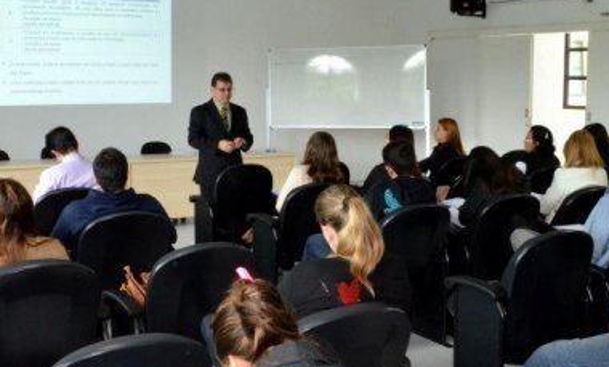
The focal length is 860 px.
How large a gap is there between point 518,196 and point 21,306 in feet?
9.12

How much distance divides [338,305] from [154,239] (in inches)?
63.4

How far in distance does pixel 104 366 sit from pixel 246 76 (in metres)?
8.96

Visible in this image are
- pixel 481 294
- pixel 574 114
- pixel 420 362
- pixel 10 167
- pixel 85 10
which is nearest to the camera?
pixel 481 294

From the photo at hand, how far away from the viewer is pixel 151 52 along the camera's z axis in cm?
988

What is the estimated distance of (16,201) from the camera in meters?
3.33

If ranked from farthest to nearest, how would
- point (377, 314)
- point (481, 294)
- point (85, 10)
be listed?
point (85, 10)
point (481, 294)
point (377, 314)

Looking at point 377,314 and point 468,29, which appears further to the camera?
point 468,29

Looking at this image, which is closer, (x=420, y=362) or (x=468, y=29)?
(x=420, y=362)

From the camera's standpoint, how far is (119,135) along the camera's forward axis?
393 inches

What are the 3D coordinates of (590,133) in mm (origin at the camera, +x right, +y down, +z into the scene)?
(2005, -347, 6156)

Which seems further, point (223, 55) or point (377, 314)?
point (223, 55)

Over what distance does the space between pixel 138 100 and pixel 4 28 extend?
5.82 ft

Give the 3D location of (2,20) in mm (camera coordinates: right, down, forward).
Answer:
(-3133, -1696, 8808)

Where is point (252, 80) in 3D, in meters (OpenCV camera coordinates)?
(-0.67, -1.31, 10.98)

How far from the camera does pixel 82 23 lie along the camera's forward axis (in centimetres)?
921

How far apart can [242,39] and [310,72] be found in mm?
952

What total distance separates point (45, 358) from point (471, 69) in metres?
8.58

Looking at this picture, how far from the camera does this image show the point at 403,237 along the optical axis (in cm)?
452

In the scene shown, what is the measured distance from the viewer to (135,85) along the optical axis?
9882 millimetres

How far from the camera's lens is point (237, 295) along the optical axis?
6.16 ft

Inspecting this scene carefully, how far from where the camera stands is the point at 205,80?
10.5 m

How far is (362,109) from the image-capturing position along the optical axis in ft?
35.0
